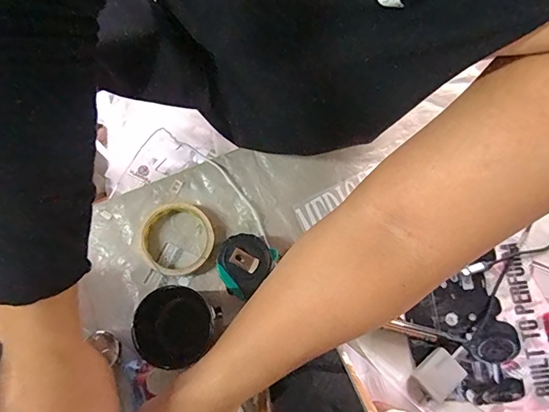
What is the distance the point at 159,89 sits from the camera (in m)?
0.52

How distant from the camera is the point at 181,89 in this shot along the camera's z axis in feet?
1.73

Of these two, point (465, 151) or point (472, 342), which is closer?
point (465, 151)

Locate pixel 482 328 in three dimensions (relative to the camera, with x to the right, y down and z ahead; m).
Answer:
(0.255, 0.150, 0.531)

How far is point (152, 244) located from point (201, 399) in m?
0.24

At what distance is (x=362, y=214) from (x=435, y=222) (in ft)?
0.17

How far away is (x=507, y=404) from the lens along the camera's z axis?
51.3 centimetres

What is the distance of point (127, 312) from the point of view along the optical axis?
0.51 metres

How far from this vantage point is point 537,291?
548 mm

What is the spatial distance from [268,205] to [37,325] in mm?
333

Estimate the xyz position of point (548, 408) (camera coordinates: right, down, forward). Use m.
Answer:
(0.324, 0.240, 0.515)

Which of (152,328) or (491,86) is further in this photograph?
(152,328)

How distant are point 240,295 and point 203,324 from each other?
5.6cm

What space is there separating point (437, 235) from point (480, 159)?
5.4 centimetres

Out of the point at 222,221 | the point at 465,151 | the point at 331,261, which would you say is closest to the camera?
the point at 465,151

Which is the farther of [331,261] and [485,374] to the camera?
[485,374]

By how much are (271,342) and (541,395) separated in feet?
1.30

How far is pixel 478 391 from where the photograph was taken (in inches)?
20.35

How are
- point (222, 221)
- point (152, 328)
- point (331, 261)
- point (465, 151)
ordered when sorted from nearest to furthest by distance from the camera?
1. point (465, 151)
2. point (331, 261)
3. point (152, 328)
4. point (222, 221)

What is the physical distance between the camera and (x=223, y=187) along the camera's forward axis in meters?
0.56

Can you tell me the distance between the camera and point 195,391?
34.2 cm

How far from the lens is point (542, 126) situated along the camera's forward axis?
0.21 metres

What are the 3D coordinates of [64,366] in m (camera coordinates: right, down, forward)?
(-0.143, 0.109, 0.286)
